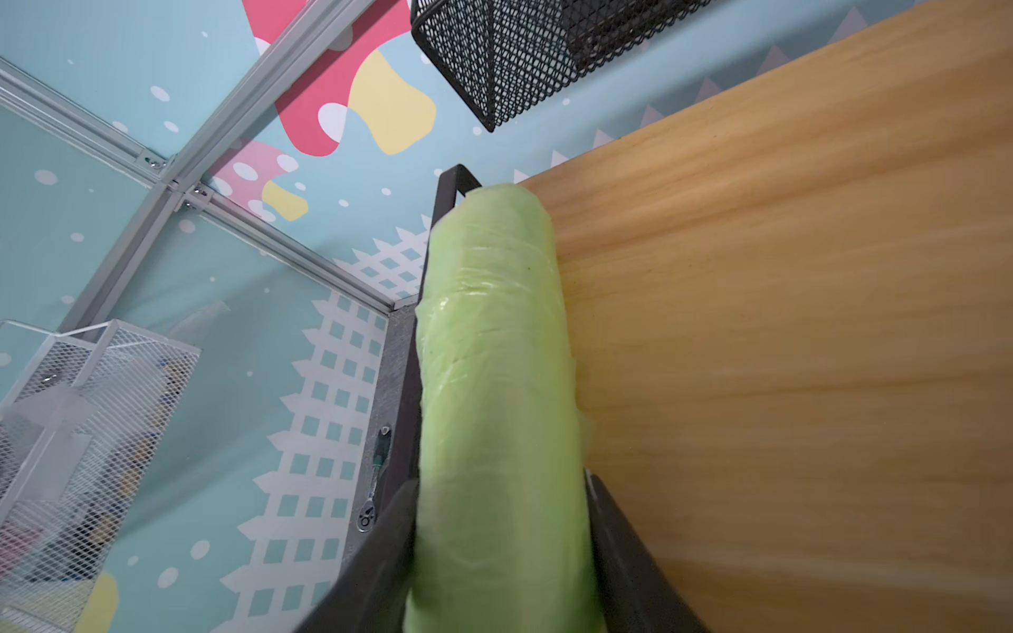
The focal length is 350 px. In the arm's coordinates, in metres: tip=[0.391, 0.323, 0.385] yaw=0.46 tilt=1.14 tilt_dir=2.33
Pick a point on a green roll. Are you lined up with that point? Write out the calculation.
Green roll: pixel (494, 340)
Where the gripper would land if lowered vertically: (500, 508)
Gap right in the image ≈ 0.013 m
Gap up in the image ≈ 0.033 m
Image right, in the arm's axes = (cos(yaw), sin(yaw)) = (cos(0.46), sin(0.46)) = (0.896, 0.444)
Image up, in the arm's axes = (-sin(yaw), cos(yaw)) = (-0.444, 0.896)
Move = gap right · image right + gap up · image up = 0.013 · (0.896, 0.444) + 0.033 · (-0.444, 0.896) = (-0.003, 0.035) m
Target = tip + move = (0.391, 0.323) + (-0.003, 0.035) = (0.388, 0.358) m
Distance to move = √((-0.003)² + 0.035²) = 0.035 m
Lined up (within 0.02 m)? 0.035 ≥ 0.02, so no
